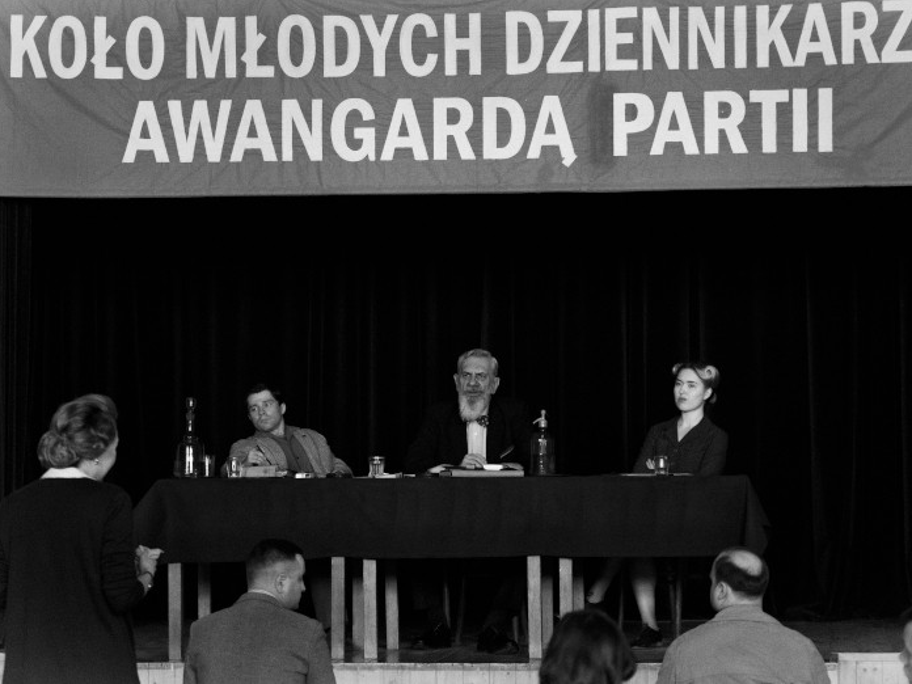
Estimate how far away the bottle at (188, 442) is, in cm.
1264.3
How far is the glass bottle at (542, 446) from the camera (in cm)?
1271.2
